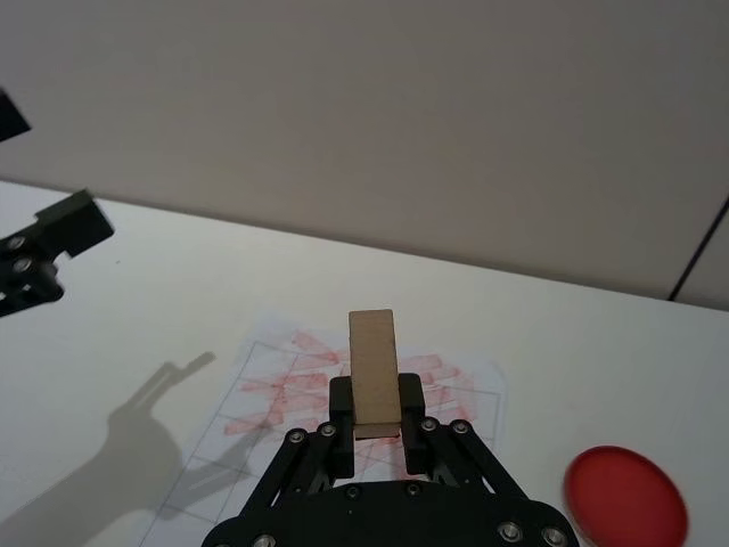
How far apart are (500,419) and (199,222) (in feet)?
1.190

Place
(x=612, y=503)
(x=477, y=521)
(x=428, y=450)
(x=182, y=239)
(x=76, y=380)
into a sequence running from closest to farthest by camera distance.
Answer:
(x=477, y=521), (x=428, y=450), (x=612, y=503), (x=76, y=380), (x=182, y=239)

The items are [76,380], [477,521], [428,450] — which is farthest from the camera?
[76,380]

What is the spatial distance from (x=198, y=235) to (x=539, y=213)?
33.8cm

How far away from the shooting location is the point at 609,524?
0.874 ft

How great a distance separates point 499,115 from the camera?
1.155ft

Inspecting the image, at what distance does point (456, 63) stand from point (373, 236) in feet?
0.607

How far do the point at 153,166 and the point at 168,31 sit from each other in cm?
15.8

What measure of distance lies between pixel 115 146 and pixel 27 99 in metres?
0.114

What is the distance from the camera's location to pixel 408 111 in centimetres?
37.4

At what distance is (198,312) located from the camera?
0.396 metres

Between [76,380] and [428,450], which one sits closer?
[428,450]

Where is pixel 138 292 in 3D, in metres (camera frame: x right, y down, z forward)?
(-0.214, 0.018, 0.418)

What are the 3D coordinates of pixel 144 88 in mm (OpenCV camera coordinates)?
(-225, -187, 448)

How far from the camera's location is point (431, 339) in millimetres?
362

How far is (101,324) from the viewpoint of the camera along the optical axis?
0.393 meters

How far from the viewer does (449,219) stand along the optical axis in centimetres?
42.3

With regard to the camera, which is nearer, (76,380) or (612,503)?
(612,503)

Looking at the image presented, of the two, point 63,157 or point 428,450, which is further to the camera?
point 63,157

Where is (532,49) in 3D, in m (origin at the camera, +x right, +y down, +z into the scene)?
(0.119, -0.160, 0.318)

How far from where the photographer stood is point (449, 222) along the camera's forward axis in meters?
0.424

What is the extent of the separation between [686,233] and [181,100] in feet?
1.547

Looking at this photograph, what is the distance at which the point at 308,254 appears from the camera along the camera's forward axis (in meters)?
0.443
